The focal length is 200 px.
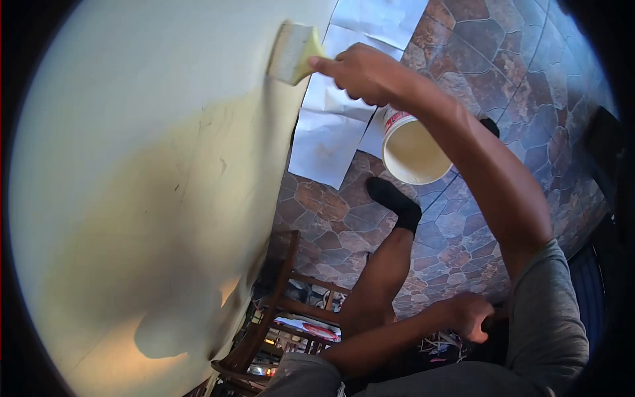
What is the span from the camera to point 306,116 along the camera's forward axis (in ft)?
1.968

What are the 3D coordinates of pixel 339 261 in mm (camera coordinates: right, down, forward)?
(116, 364, 1191)

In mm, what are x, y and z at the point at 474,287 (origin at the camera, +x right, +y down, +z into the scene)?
(1168, 649, 1095)

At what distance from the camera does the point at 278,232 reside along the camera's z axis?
44.97 inches

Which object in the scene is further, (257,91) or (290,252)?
(290,252)

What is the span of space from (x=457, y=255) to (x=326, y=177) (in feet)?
2.772

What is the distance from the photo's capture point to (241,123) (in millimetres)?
289

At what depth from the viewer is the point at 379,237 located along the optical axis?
0.931 m

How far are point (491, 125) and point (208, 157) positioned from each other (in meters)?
0.744

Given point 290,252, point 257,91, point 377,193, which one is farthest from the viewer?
point 290,252

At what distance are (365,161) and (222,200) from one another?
0.496 metres

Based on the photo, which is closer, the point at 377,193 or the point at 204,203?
the point at 204,203

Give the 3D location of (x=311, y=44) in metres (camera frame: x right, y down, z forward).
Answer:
(-0.011, -0.207, 0.209)

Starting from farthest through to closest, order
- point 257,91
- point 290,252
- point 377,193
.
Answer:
point 290,252 > point 377,193 > point 257,91

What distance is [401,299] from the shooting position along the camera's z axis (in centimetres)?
142.5

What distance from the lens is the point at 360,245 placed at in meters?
1.029

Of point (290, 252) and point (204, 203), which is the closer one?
point (204, 203)

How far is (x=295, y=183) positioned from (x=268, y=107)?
495 mm

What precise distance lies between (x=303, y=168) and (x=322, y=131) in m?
0.184

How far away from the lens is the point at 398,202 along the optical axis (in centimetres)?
69.9

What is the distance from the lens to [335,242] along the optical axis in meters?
1.057

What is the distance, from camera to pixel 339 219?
36.05 inches

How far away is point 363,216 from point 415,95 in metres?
0.754
